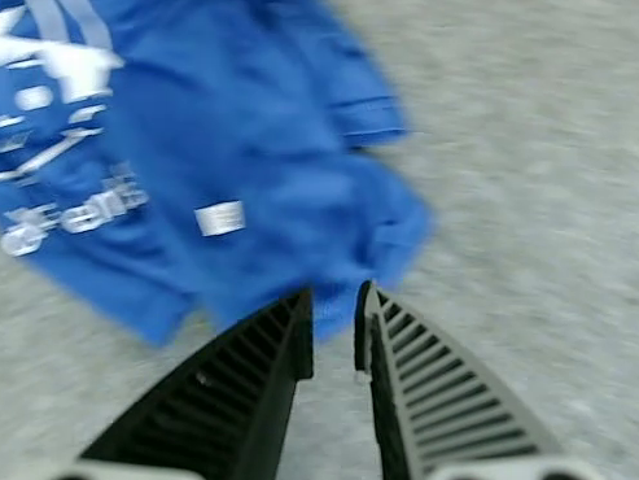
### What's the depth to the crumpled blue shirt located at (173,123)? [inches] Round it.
11 in, roughly.

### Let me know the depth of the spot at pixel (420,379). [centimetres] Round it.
I'd say 10 cm.

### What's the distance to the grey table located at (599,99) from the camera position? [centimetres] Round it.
Looks like 30 cm.

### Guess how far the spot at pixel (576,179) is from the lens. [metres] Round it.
Roughly 0.30 m.

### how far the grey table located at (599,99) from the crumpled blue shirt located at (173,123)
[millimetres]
Close to 217 mm.

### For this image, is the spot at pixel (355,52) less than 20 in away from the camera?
yes

